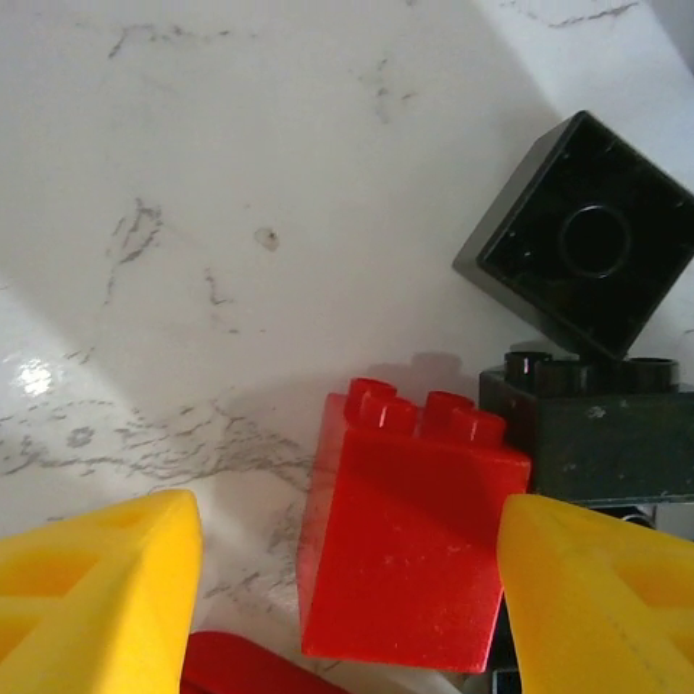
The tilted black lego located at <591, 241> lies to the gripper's right.
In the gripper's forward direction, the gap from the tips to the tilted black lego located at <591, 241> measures 2.7 cm.
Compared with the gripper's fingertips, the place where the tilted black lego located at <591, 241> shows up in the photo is higher.
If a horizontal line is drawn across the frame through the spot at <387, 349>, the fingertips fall below it.
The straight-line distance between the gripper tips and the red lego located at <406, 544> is 1.0 cm.
